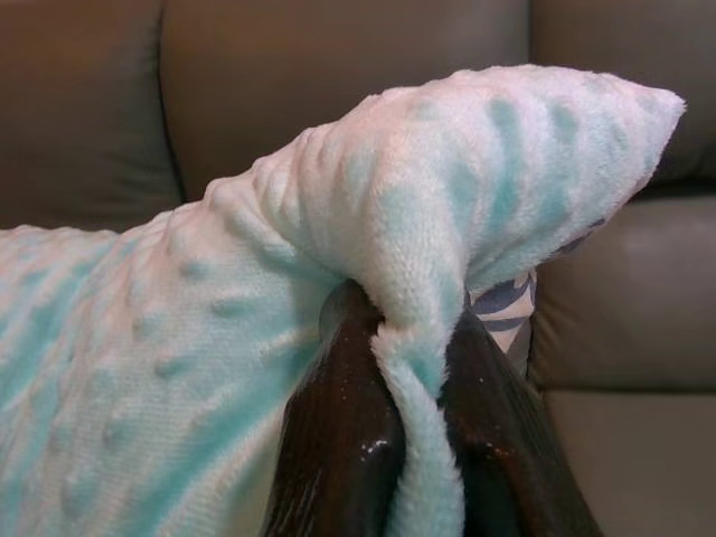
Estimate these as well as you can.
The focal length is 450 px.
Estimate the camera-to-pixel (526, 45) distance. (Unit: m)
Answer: 0.575
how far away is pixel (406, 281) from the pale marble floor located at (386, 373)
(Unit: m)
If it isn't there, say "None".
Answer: None
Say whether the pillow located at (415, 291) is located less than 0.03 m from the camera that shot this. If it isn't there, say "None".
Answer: no
